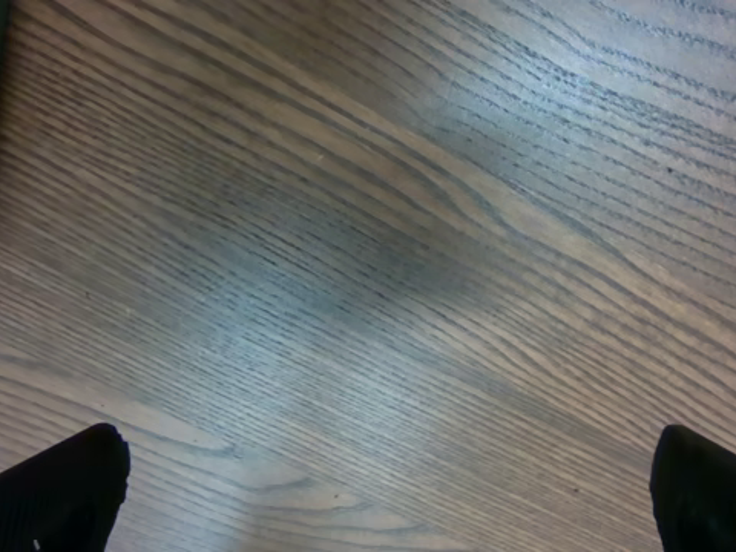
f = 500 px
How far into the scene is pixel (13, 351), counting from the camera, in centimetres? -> 22
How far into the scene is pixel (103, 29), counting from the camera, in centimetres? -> 17
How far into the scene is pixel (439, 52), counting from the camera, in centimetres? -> 16
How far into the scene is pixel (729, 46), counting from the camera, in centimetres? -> 16
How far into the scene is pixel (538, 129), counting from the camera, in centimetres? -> 17
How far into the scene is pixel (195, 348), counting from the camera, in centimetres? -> 22
